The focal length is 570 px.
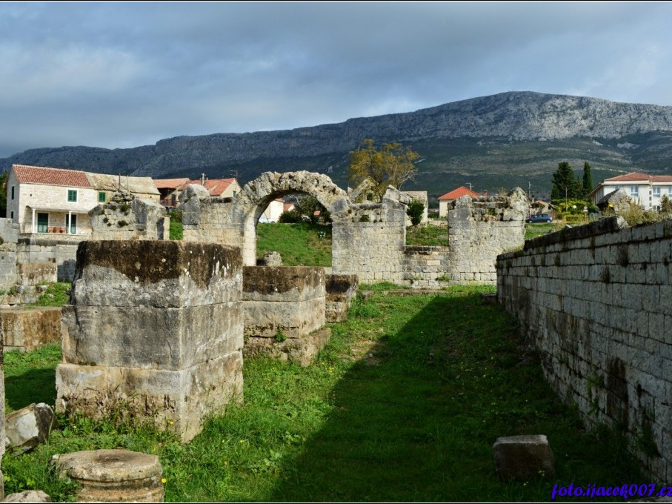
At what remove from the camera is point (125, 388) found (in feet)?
17.8

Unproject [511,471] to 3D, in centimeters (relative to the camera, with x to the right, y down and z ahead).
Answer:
(144, 180, 465)

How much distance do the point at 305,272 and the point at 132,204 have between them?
36.3 feet

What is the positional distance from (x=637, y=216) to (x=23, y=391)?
6.99 meters

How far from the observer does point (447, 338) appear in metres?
10.5

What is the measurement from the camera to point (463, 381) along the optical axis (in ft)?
26.3

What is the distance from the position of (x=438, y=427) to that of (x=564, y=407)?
1.53 metres

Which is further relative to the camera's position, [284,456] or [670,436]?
[284,456]

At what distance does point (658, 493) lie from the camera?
12.9ft

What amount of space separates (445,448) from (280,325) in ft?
13.4

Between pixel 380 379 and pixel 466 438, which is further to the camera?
pixel 380 379

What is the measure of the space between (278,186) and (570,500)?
49.4 feet

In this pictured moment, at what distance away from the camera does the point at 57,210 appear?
49.0m

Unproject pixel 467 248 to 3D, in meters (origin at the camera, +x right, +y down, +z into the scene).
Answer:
(4.02, -0.10, 17.40)

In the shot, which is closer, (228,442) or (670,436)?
(670,436)

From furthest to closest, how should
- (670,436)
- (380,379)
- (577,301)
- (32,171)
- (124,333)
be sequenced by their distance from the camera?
(32,171), (380,379), (577,301), (124,333), (670,436)

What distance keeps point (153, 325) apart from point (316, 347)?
4.43 m

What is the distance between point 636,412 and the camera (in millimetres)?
4519

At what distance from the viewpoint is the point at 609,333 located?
532cm

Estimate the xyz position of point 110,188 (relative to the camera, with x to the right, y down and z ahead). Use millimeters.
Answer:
(-20644, -5783, 51916)

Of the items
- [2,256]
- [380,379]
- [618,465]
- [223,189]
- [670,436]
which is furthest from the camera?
[223,189]

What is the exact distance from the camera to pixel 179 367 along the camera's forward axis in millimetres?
5319

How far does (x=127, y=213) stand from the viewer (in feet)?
61.3
